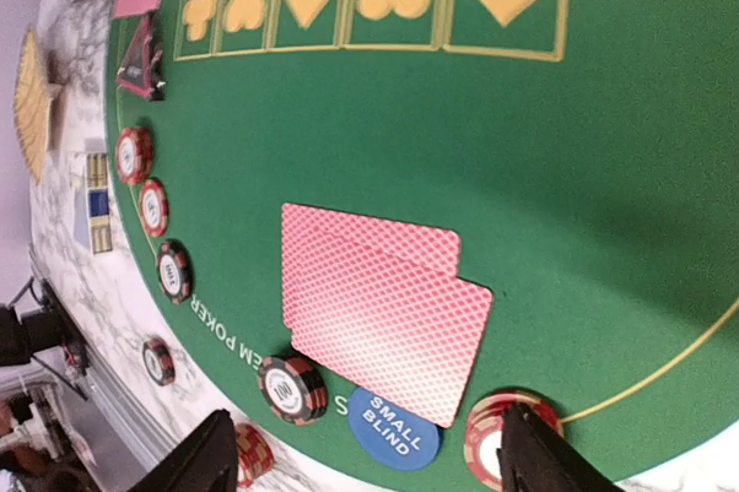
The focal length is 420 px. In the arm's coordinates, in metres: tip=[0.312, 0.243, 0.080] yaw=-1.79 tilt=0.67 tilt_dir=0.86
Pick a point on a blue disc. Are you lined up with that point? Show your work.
Blue disc: at (393, 430)
Spot straight below the gripper: (473, 334)
Error right in the picture ≈ -0.033 m
Error up in the picture ≈ -0.054 m
Picture right, in the arm's axes = (cos(yaw), sin(yaw)) = (cos(-1.79), sin(-1.79)) = (-0.217, -0.976)
Picture up, in the arm's axes = (-sin(yaw), cos(yaw)) = (0.976, -0.217)
Move = error right · picture right + error up · picture up = -0.033 · (-0.217, -0.976) + (-0.054) · (0.976, -0.217) = (-0.046, 0.044) m
Goal = tip + move = (0.312, 0.243) + (-0.046, 0.044) = (0.266, 0.287) m
Length of the move = √((-0.046)² + 0.044²) = 0.064 m
Lined up (within 0.02 m)? 0.064 ≥ 0.02, so no
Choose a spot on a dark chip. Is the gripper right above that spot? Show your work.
Dark chip: at (291, 388)
Spot straight below the gripper: (473, 334)
Error right in the picture ≈ -0.089 m
Error up in the picture ≈ -0.048 m
Picture right, in the arm's axes = (cos(yaw), sin(yaw)) = (cos(-1.79), sin(-1.79)) = (-0.217, -0.976)
Picture up, in the arm's axes = (-sin(yaw), cos(yaw)) = (0.976, -0.217)
Move = error right · picture right + error up · picture up = -0.089 · (-0.217, -0.976) + (-0.048) · (0.976, -0.217) = (-0.028, 0.097) m
Goal = tip + move = (0.312, 0.243) + (-0.028, 0.097) = (0.284, 0.340) m
Length of the move = √((-0.028)² + 0.097²) = 0.101 m
Lined up (within 0.02 m)? 0.101 ≥ 0.02, so no
